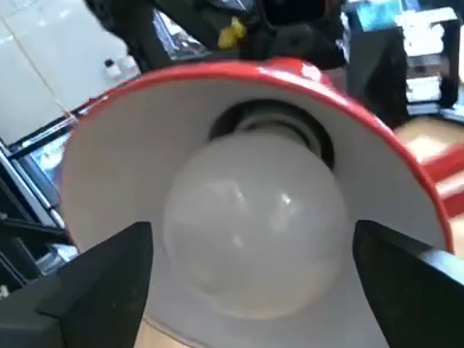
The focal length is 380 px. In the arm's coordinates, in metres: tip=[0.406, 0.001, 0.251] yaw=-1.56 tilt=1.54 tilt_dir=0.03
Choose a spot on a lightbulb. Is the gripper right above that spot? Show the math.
Lightbulb: pixel (250, 232)
Spot straight below the gripper: (254, 235)
Offset right in the image: about 0.000 m
Offset up in the image: about -0.003 m
Image right, in the arm's axes = (cos(yaw), sin(yaw)) = (cos(-1.56), sin(-1.56)) = (0.011, -1.000)
Image up, in the arm's axes = (-sin(yaw), cos(yaw)) = (1.000, 0.011)
Move = offset right * image right + offset up * image up = 0.000 * (0.011, -1.000) + (-0.003) * (1.000, 0.011) = (-0.003, 0.000) m
Goal = tip + move = (0.406, 0.001) + (-0.003, 0.000) = (0.403, 0.001) m
Length of the move = sqrt((-0.003)^2 + 0.000^2) = 0.003 m
Lined up (within 0.02 m)? 0.003 < 0.02, so yes
